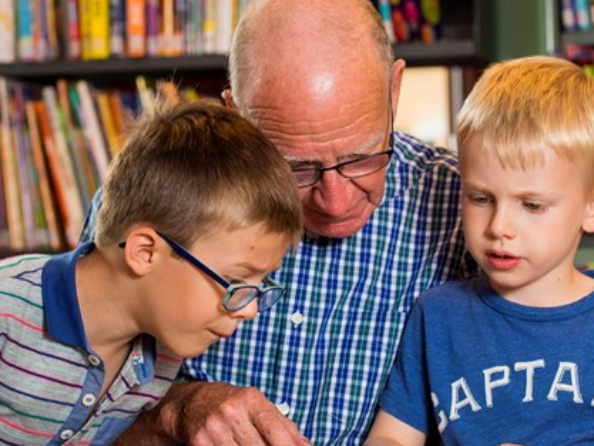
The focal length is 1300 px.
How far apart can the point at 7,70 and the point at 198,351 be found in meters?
1.76

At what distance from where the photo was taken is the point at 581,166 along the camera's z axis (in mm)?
1582

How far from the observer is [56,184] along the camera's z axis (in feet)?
10.5

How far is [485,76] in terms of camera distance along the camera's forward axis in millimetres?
1682

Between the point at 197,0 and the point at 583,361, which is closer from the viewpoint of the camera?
the point at 583,361

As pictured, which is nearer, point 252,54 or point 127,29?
point 252,54

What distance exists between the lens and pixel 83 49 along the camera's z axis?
122 inches

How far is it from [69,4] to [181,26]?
285 mm

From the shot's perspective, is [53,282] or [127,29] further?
[127,29]

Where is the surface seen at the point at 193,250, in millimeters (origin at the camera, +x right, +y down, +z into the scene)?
(-124, 32, 1543)

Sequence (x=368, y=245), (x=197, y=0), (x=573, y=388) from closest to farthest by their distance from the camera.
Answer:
(x=573, y=388), (x=368, y=245), (x=197, y=0)

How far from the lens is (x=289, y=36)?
1802mm

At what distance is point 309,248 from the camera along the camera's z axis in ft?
6.09

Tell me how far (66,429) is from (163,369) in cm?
16

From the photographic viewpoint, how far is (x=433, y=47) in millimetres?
2920

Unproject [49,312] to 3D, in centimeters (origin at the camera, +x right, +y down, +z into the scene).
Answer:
(-29, 11, 155)

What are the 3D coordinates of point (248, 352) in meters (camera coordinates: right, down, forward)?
(-0.07, 0.18, 1.84)

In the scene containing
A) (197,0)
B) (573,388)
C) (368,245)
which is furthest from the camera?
(197,0)

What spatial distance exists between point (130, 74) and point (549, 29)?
1066 mm

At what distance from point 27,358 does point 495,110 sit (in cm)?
64

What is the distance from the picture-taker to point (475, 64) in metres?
3.02

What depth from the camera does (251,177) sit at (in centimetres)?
154

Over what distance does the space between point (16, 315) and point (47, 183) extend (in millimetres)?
1676
